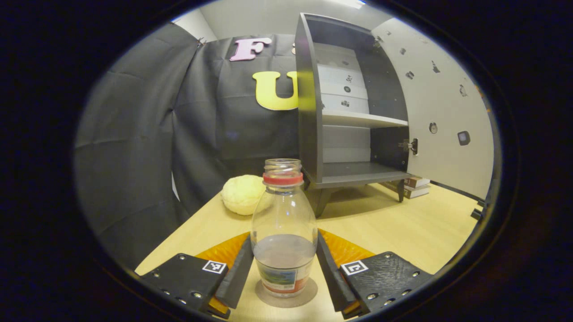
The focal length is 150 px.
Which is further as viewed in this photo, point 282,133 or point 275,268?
point 282,133

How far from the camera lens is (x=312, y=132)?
405 millimetres

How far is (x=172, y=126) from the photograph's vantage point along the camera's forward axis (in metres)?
0.61

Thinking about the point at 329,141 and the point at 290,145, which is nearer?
the point at 329,141

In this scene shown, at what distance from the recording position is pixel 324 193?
0.41 meters

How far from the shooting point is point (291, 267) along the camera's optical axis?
93 millimetres

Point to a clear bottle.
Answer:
(284,223)

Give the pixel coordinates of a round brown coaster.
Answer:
(309, 290)

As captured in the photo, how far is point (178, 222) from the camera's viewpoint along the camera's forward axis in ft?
1.97

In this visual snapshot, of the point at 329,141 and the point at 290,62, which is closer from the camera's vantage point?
the point at 329,141

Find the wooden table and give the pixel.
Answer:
(403,223)

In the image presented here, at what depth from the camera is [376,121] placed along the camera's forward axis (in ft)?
1.28

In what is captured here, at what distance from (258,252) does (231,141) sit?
2.385 ft

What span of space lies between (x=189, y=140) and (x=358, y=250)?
2.933 feet

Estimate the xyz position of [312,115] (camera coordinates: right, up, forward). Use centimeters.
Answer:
(7.7, 15.9, 39.0)

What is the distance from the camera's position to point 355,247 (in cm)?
9.3

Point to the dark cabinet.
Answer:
(309, 112)

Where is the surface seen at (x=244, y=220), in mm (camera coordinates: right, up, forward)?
(-128, -197, 394)

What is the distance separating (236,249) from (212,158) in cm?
75.5

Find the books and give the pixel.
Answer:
[414,184]

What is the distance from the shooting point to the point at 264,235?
0.10m

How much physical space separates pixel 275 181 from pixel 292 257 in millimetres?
76
